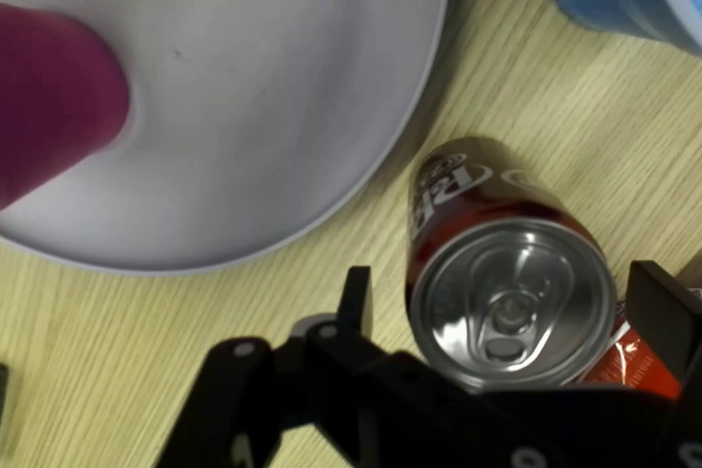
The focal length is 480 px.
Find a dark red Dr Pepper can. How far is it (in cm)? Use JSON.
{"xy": [511, 291], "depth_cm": 12.8}
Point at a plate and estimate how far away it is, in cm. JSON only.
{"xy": [277, 82], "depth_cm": 20.3}
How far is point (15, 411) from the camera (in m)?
0.270
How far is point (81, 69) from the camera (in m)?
0.170
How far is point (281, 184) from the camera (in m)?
0.218
